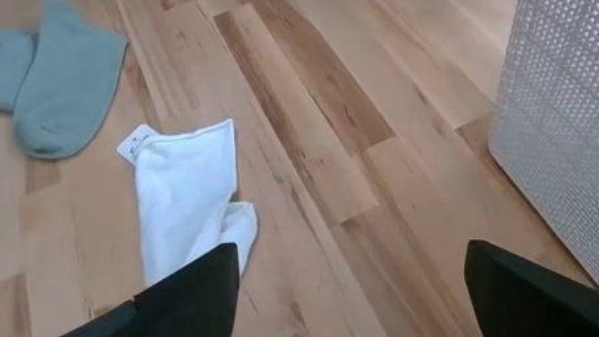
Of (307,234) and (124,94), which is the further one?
(124,94)

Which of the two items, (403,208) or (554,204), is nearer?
(554,204)

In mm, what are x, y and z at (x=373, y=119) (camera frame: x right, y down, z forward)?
(65, -42, 371)

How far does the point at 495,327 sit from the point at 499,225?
0.790 ft

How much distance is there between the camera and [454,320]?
27.4cm

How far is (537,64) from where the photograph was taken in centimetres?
23.4

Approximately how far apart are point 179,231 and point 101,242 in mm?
66

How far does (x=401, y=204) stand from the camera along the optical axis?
1.066 ft

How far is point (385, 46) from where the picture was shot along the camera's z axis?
0.417 meters

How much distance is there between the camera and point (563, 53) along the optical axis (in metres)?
0.211

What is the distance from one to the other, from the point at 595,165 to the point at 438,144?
0.444ft

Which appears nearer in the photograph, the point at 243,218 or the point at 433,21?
the point at 243,218

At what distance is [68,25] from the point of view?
475 millimetres

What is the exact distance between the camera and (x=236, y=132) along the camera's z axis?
0.384 m

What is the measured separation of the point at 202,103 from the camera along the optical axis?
40.8 centimetres

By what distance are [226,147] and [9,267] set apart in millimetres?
192

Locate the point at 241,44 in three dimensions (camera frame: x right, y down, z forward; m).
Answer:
(-0.059, -0.126, 0.445)
